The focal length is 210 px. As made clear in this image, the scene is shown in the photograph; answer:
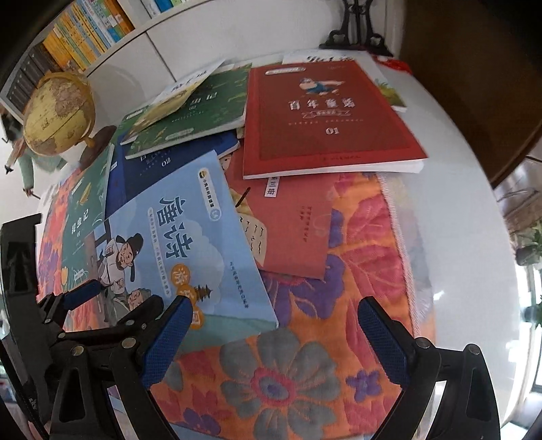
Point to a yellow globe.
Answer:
(59, 114)

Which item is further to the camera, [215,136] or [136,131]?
[136,131]

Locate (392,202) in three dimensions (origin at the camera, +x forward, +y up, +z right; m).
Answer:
(0.152, 0.030, 0.100)

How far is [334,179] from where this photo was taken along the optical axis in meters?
0.163

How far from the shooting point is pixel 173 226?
16.2 centimetres

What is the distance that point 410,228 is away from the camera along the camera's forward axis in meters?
0.145

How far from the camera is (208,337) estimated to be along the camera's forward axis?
142 millimetres

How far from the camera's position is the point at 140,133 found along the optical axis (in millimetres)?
223

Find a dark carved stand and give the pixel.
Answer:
[356,30]

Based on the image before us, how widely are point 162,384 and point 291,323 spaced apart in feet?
0.446

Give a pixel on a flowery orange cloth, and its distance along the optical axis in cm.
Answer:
(298, 369), 12.7 cm

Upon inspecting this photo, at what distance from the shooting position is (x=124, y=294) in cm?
15.8

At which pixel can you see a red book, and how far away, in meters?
(325,118), 0.170 meters

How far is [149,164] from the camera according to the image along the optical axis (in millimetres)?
205

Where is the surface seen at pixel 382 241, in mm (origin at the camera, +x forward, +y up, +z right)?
(144, -2, 84)

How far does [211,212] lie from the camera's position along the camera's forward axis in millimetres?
159

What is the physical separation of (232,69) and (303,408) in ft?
1.510

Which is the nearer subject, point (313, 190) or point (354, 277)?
point (354, 277)

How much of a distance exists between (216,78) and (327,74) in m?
0.188

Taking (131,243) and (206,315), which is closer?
(206,315)

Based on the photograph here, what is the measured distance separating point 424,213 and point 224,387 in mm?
222

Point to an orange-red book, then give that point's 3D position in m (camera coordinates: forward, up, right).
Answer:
(291, 226), at (0.160, 0.009, 0.014)
